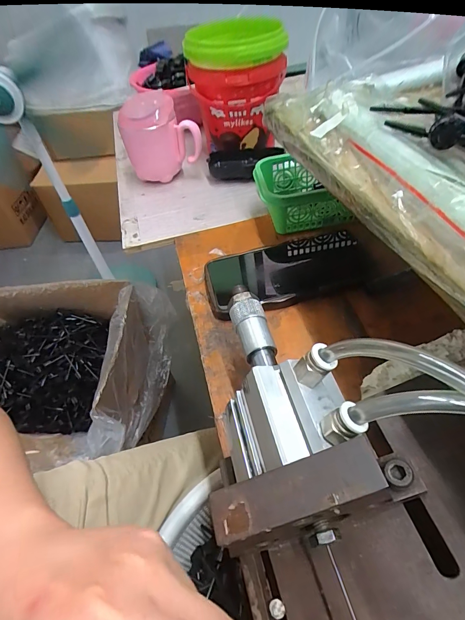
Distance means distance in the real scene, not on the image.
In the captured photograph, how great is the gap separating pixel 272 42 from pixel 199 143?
148mm

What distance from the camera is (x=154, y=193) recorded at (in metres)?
0.484

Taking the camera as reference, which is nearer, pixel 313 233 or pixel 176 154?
pixel 313 233

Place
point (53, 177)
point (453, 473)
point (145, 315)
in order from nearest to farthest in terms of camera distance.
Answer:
point (453, 473), point (145, 315), point (53, 177)

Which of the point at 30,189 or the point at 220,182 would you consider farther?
the point at 30,189

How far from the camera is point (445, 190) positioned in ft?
0.536

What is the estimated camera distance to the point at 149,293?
759 mm

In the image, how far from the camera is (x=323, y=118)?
0.825 feet

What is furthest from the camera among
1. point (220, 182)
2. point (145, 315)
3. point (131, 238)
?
point (145, 315)

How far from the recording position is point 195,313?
330 millimetres

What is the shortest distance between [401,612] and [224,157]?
0.509 metres

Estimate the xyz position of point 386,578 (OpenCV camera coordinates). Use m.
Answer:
(0.073, 0.127, 0.159)

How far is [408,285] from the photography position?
0.308 m

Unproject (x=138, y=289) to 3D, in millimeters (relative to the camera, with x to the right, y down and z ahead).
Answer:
(-211, -46, 749)

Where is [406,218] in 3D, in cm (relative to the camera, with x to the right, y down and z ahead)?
(9.0, -4.7, 17.4)

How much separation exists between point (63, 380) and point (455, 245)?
78.6cm

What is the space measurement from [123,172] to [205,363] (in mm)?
387

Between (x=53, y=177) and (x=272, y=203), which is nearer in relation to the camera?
(x=272, y=203)

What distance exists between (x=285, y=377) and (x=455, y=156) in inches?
6.52

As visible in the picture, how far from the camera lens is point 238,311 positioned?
0.232 meters

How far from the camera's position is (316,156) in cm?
23.5

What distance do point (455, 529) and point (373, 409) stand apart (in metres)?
0.080

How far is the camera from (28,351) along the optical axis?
76.8 centimetres
